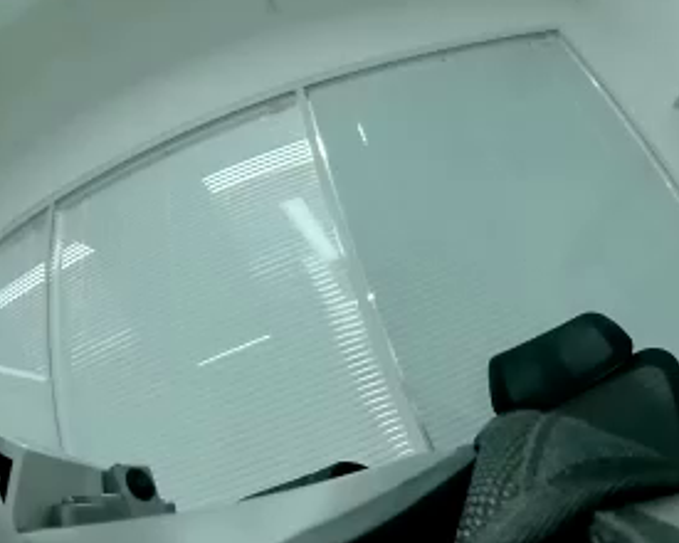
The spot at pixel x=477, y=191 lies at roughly 118.5 centimetres from the camera.
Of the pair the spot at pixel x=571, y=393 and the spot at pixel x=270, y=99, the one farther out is the spot at pixel x=270, y=99.
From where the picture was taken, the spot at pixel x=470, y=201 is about 117.9 centimetres away.
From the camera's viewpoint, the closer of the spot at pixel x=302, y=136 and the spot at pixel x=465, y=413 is the spot at pixel x=465, y=413.
